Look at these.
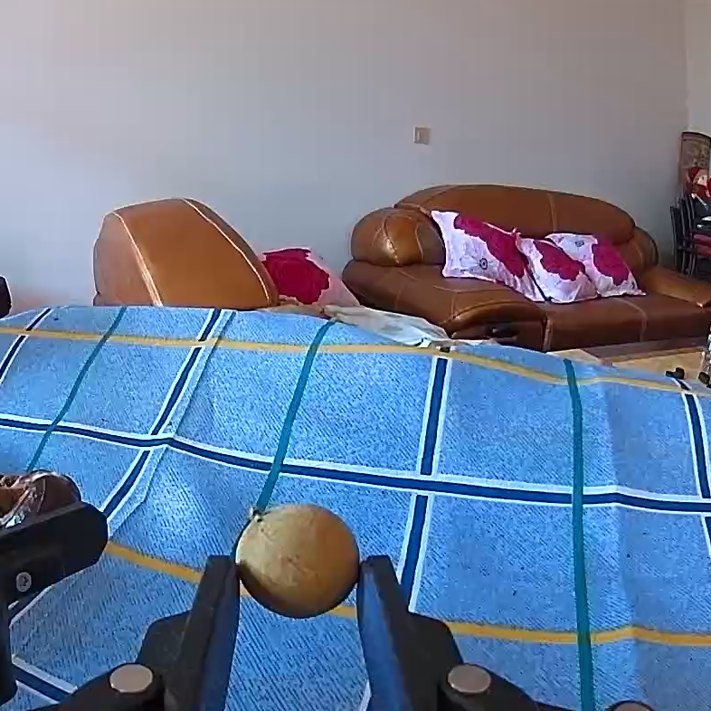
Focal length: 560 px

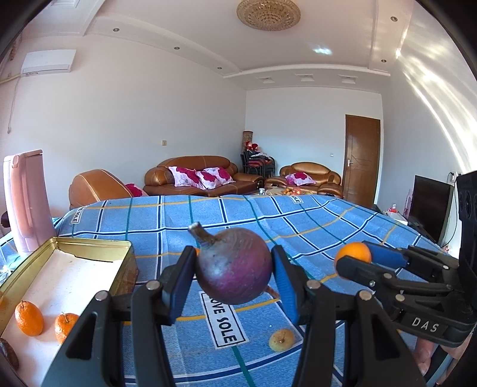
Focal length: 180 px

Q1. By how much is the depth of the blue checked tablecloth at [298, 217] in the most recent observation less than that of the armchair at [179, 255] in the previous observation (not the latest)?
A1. 30.6 in

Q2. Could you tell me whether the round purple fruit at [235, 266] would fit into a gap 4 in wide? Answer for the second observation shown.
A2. yes

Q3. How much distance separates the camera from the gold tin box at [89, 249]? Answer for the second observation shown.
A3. about 9.5 in

